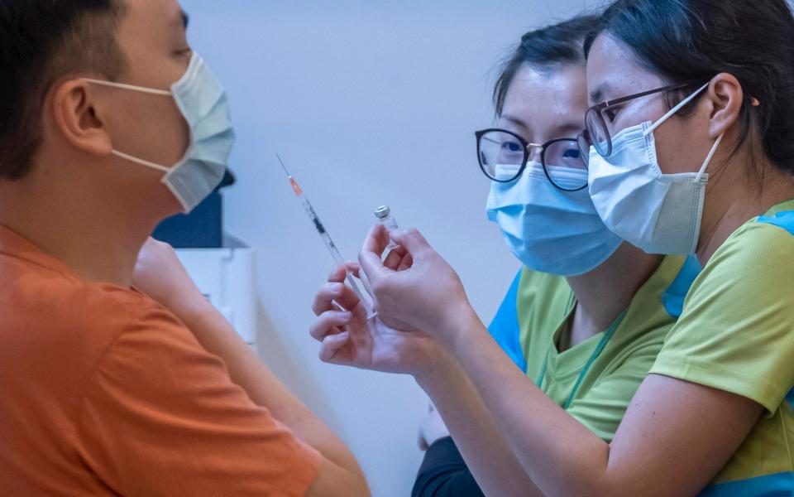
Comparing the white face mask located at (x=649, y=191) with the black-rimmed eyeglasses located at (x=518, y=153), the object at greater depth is the black-rimmed eyeglasses.
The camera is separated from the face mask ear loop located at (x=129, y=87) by 1.06 meters.
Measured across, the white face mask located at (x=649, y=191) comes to 0.14 meters.
